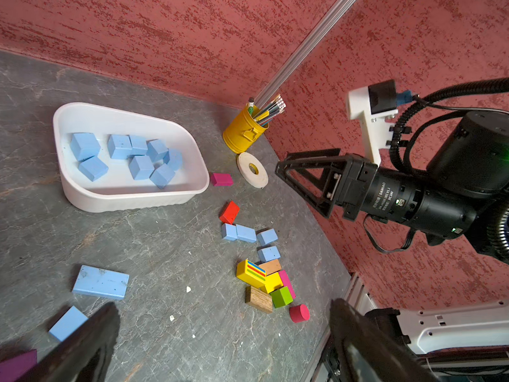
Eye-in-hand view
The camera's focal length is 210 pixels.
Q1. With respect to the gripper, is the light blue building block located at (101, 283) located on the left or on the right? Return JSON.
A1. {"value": "left"}

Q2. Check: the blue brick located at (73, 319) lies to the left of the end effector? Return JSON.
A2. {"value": true}

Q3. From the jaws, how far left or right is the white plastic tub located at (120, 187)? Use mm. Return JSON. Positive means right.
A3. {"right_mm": -180}

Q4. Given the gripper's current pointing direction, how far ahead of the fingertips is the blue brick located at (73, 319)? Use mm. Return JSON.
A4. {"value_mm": 92}

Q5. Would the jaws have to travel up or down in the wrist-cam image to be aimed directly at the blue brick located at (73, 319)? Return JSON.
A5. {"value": "down"}

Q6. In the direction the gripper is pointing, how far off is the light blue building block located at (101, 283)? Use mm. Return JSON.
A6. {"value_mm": 132}

